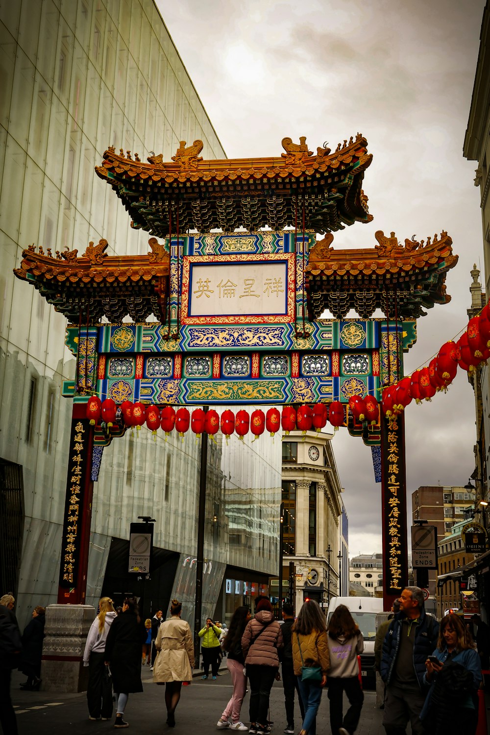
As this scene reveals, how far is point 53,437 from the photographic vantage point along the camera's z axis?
24031 millimetres

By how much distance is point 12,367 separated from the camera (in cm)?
2120

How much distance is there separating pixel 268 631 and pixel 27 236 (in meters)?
15.4

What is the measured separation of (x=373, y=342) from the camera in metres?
15.9

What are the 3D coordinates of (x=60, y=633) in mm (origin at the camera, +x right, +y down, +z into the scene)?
(-3688, 5310, 15016)

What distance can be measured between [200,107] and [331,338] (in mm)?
32062

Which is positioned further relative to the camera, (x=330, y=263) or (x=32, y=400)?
(x=32, y=400)

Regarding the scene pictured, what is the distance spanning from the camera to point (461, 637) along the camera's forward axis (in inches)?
298

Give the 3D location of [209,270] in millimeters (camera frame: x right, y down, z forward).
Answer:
(-770, -2137, 16547)

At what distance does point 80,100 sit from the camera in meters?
26.9

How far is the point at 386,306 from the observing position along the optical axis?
52.7 feet

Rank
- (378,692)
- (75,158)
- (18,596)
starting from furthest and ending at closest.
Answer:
1. (75,158)
2. (18,596)
3. (378,692)

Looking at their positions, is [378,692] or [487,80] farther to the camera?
[487,80]

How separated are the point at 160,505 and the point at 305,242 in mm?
21194

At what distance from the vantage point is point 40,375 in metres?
23.1

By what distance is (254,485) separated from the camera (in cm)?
5578

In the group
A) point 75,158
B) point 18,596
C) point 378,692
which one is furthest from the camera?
point 75,158

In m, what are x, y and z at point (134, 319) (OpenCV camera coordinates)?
(-2.54, -1.11, 17.27)

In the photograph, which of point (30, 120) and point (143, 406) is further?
point (30, 120)

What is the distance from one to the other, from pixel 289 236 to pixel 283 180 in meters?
1.31

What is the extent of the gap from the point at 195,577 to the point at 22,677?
936 inches

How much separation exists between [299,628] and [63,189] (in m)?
19.5

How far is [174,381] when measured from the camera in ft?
53.2
